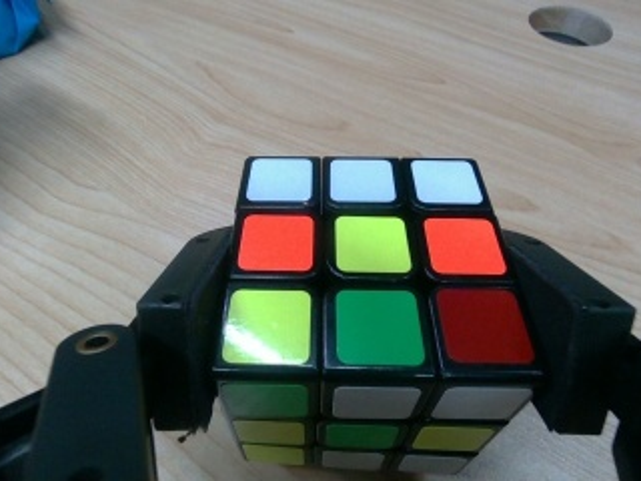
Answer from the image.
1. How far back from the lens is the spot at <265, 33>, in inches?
10.2 inches, roughly.
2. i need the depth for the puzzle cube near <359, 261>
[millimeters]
84 millimeters, roughly.
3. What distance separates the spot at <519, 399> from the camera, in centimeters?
The camera is 7.4 centimeters from the spot at <519, 399>.
